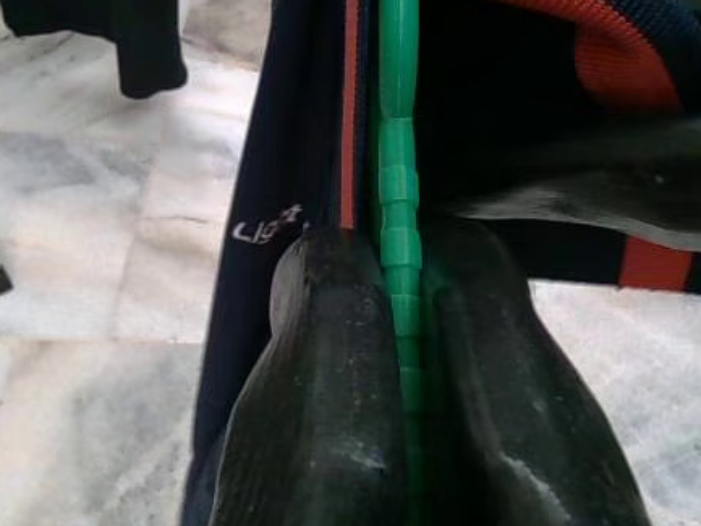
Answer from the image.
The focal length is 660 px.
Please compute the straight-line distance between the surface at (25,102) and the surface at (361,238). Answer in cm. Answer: 114.8
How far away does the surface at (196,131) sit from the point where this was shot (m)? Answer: 1.056
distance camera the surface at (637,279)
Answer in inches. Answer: 5.3
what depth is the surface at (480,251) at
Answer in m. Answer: 0.077
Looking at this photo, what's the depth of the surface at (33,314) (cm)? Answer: 86.8
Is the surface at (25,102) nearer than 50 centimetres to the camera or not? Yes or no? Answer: no
